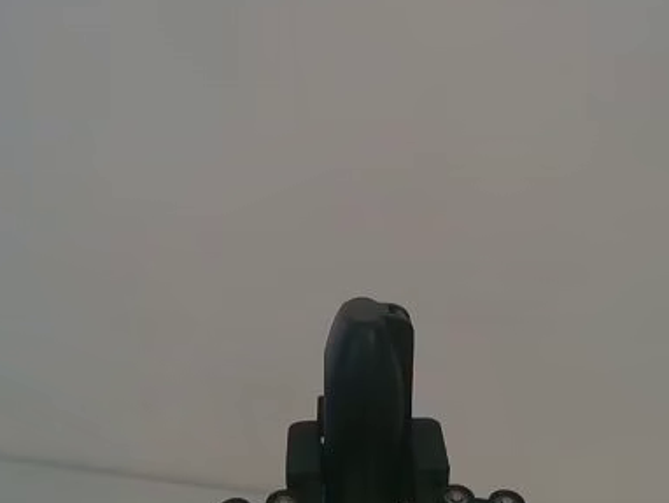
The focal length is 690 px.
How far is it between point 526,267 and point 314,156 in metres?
0.180

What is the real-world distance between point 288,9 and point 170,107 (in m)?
0.127

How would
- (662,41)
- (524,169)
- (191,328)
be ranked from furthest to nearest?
1. (191,328)
2. (524,169)
3. (662,41)

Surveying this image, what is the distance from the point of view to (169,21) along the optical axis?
55.3cm

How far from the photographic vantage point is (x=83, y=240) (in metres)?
0.634

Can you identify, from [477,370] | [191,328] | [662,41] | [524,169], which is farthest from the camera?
[191,328]

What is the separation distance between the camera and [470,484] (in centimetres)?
56.5

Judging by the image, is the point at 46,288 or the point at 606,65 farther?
the point at 46,288

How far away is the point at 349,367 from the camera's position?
0.509ft

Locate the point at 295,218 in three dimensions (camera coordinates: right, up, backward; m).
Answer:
(-0.031, 0.026, -0.557)

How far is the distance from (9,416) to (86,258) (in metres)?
0.229

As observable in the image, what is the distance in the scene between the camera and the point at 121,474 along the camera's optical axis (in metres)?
0.688

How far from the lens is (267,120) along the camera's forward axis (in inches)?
21.47

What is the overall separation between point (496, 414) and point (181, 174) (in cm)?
32.5

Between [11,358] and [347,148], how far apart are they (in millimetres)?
430

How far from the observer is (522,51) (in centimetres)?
47.4

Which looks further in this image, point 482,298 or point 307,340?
point 307,340

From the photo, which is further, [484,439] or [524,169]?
[484,439]

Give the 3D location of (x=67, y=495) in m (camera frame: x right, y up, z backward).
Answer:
(-0.261, -0.237, -0.651)

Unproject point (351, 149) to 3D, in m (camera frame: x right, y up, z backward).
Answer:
(0.013, 0.076, -0.528)

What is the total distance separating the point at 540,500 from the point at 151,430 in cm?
37.0

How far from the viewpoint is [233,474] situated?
64.4 centimetres

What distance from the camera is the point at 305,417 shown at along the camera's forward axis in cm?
60.2
